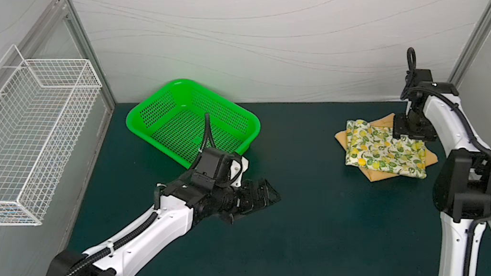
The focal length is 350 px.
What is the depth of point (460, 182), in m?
0.62
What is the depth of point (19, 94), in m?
0.76
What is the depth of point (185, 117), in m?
1.19
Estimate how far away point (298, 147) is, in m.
1.11
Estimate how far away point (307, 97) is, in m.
1.25
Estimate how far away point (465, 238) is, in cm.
64.0
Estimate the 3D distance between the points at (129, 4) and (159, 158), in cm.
44.1
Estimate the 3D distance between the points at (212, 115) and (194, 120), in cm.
6.6
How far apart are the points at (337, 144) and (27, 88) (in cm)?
85.5
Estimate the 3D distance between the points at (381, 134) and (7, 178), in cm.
97.4
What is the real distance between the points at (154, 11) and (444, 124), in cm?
81.2
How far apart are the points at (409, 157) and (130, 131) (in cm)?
84.3
